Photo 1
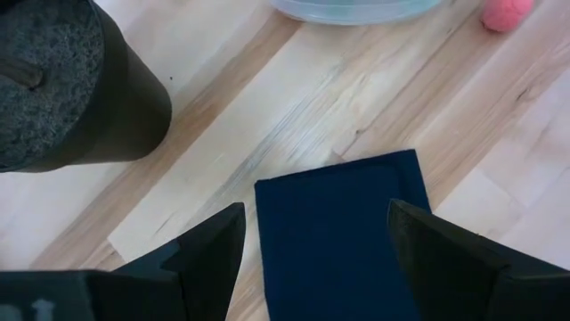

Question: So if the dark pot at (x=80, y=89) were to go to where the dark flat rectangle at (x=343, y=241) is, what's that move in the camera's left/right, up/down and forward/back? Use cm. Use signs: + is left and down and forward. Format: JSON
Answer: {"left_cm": -16.5, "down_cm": 10.0, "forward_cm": 3.4}

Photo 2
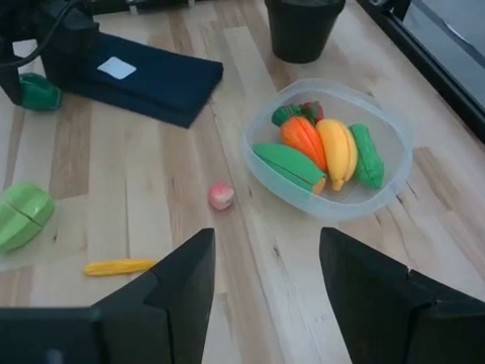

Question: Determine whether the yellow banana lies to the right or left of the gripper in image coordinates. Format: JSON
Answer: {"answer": "right"}

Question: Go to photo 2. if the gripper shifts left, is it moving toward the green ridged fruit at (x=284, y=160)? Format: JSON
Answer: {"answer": false}

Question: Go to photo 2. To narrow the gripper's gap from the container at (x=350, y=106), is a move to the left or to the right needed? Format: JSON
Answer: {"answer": "right"}

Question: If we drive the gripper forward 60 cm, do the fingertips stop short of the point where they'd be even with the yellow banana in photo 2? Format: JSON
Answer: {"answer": false}

